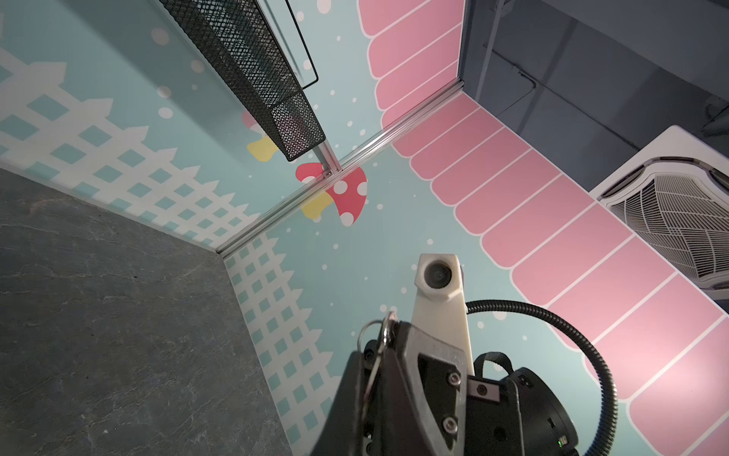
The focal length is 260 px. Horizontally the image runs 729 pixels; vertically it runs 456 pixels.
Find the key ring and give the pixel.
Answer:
[370, 334]

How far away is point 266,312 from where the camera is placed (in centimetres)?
72.5

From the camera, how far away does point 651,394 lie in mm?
511

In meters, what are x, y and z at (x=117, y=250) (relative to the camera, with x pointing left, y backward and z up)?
(0.447, -0.450, -0.051)

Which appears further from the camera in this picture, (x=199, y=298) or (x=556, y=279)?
(x=556, y=279)

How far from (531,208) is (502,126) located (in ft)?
0.876

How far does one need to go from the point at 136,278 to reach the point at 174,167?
0.224m

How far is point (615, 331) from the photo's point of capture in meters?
0.556

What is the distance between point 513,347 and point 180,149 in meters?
0.832

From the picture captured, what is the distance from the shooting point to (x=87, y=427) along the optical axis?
11.28 inches

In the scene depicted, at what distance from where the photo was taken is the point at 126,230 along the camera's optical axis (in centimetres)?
49.2

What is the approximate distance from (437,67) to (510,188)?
410 mm

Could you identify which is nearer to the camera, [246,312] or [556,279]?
[556,279]

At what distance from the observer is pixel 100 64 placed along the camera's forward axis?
378mm

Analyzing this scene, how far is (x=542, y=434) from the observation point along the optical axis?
182mm

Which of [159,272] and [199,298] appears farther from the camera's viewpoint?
[199,298]

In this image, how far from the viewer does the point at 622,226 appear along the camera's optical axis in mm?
626

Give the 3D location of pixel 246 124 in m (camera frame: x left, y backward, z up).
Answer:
(0.276, -0.572, 0.202)
